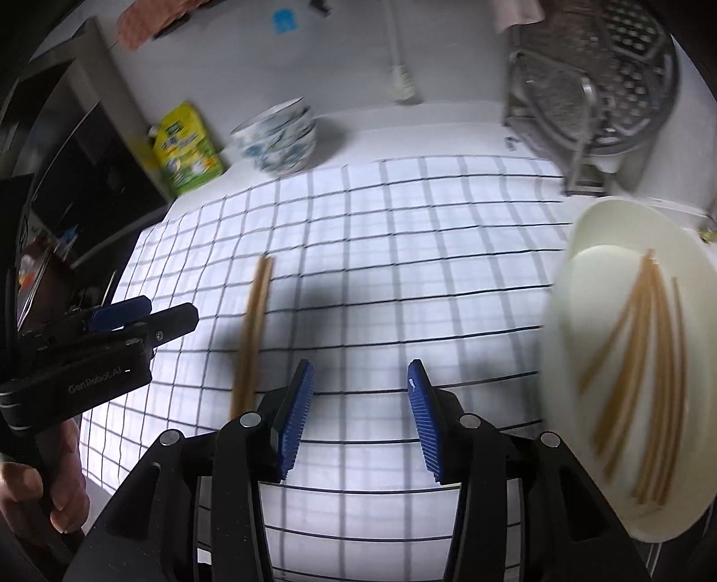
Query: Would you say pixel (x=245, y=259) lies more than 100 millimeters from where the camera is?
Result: yes
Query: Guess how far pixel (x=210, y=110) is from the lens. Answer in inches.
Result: about 13.7 inches
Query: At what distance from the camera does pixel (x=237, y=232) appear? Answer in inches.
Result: about 12.7 inches
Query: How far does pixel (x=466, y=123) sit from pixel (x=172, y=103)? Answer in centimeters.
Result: about 53.8 centimeters
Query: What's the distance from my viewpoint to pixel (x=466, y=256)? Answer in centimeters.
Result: about 24.0 centimeters
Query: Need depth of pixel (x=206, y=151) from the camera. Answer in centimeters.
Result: about 39.6 centimeters
